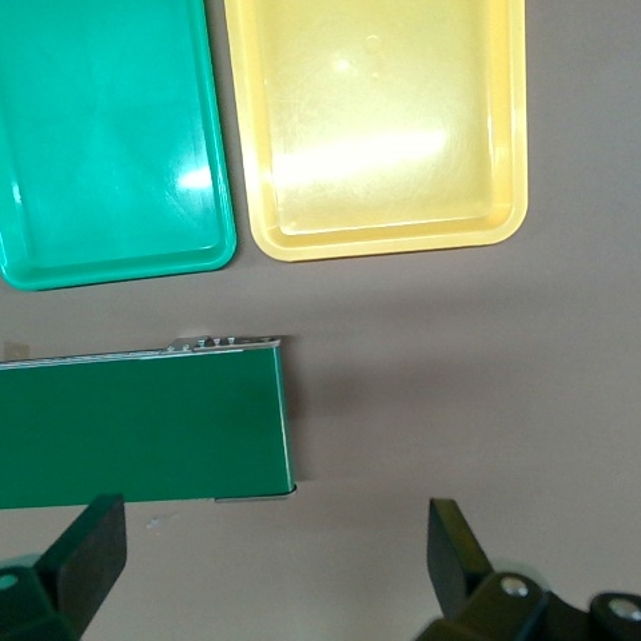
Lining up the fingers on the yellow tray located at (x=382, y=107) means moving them 79 millimeters to the right and 228 millimeters up.
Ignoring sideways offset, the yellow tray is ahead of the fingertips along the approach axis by 364 millimeters.
